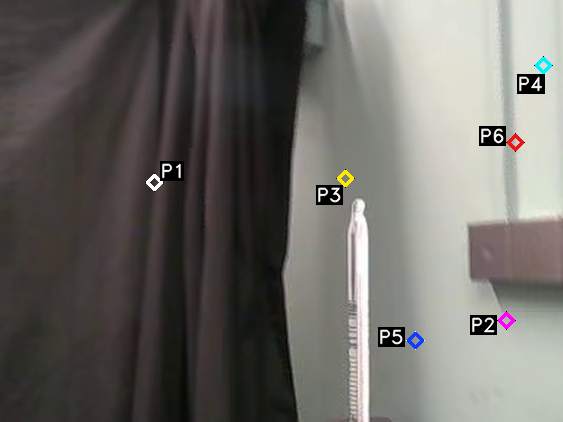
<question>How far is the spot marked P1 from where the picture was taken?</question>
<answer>125.9 cm.</answer>
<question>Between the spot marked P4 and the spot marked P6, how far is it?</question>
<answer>11.4 cm.</answer>
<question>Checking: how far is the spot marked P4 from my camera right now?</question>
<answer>78.2 cm.</answer>
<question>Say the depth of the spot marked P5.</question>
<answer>103.8 cm.</answer>
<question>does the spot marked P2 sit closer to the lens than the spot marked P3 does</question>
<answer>Yes.</answer>
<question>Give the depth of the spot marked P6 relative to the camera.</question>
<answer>82.5 cm.</answer>
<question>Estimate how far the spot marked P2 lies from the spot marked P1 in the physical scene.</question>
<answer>77.2 cm.</answer>
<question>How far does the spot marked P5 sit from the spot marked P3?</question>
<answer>41.6 cm.</answer>
